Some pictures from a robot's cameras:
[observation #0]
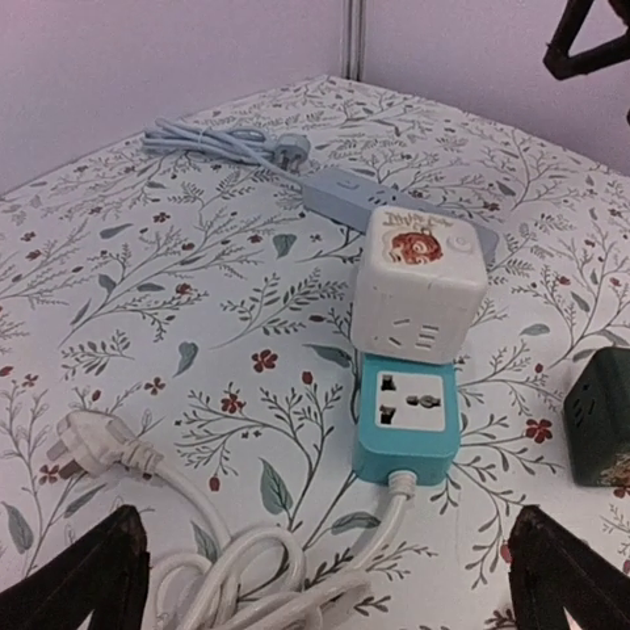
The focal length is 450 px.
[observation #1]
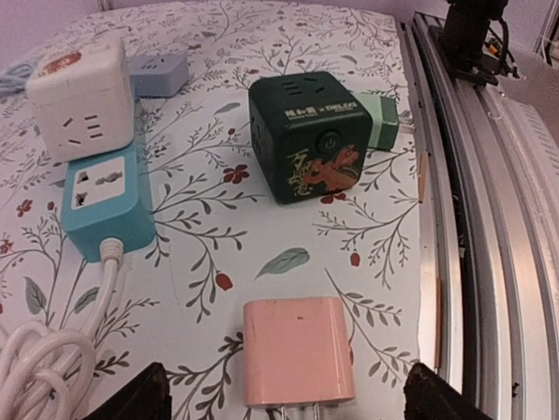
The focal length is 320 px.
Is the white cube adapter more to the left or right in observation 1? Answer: left
